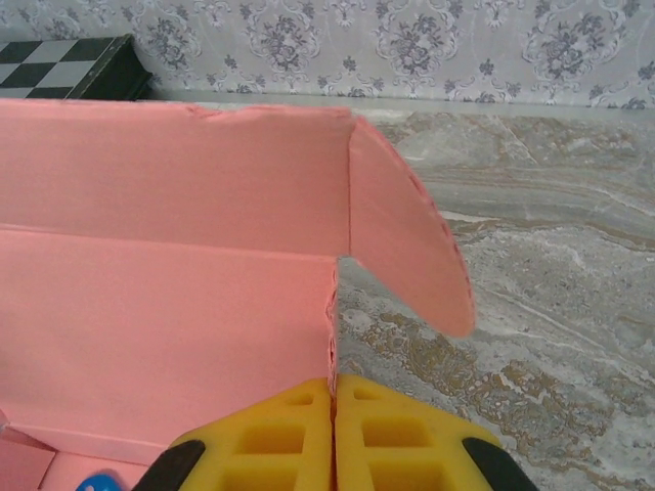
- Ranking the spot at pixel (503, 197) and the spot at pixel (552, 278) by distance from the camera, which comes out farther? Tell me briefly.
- The spot at pixel (503, 197), by depth.
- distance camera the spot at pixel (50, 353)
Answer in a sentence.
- The depth is 13.7 centimeters.
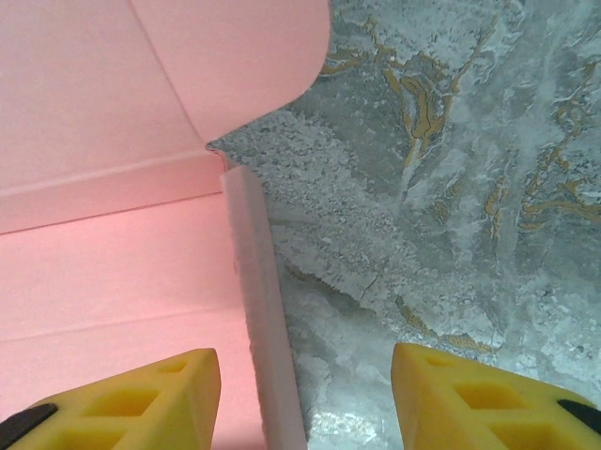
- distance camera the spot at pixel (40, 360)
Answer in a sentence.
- The depth is 14.4 centimeters.
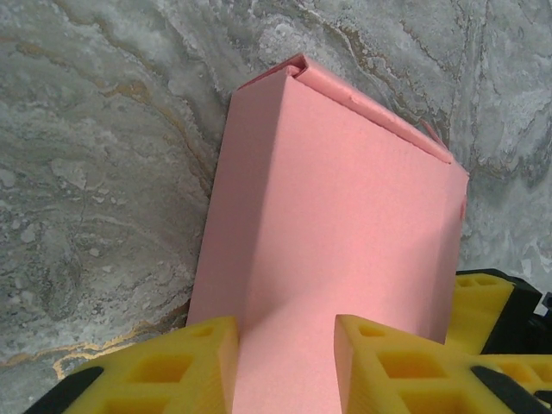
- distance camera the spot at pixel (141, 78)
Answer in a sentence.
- The depth is 11.5 centimeters.
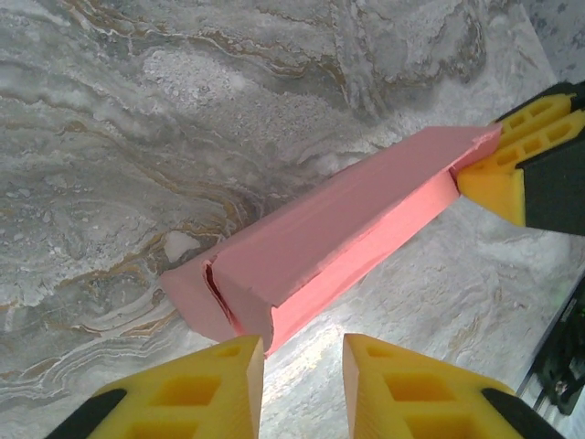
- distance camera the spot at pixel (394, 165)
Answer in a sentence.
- The depth is 17.1 centimeters.
